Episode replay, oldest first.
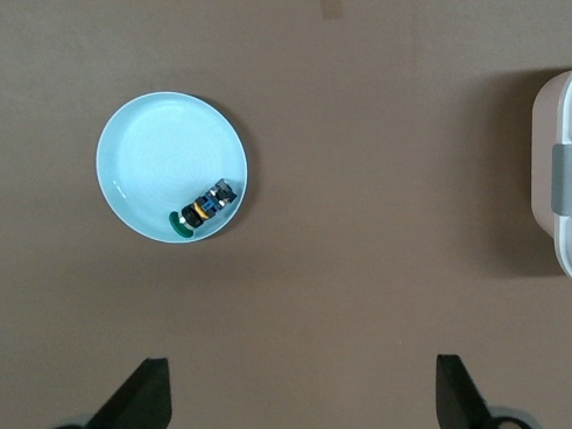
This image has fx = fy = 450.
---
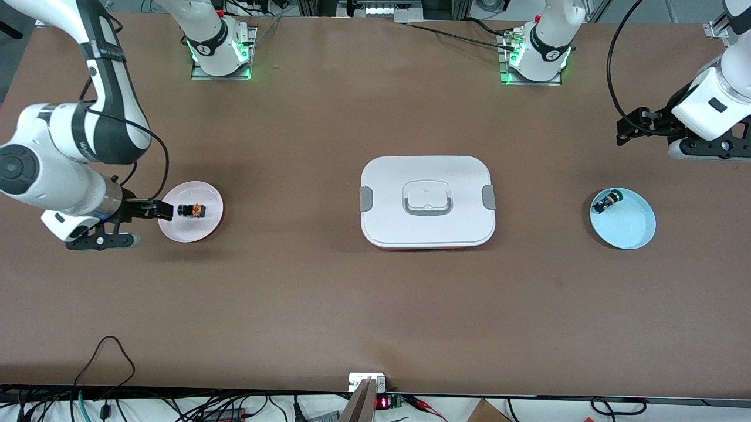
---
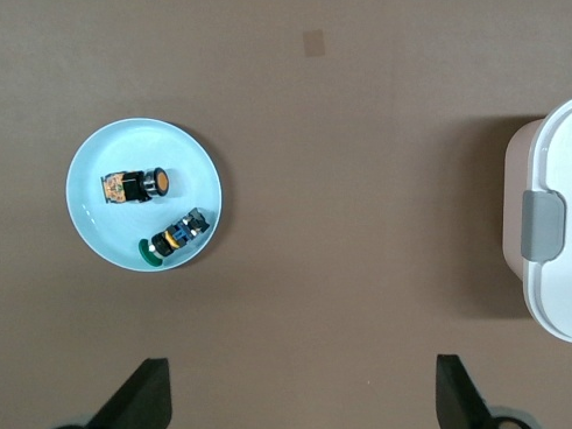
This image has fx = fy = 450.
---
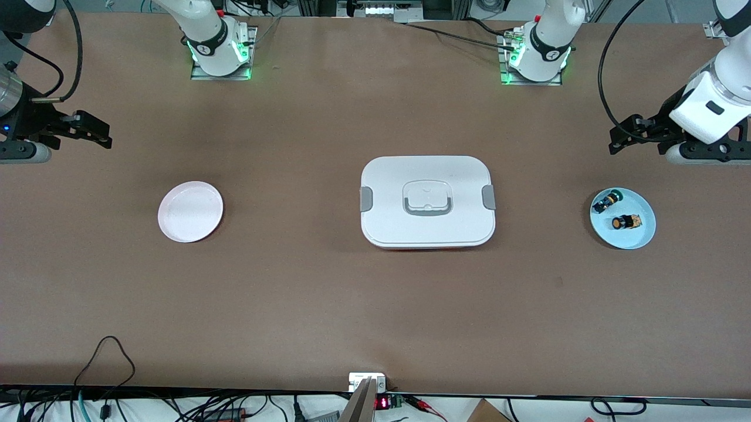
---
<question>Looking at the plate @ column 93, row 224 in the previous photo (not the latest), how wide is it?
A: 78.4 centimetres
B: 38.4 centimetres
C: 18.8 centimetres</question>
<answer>C</answer>
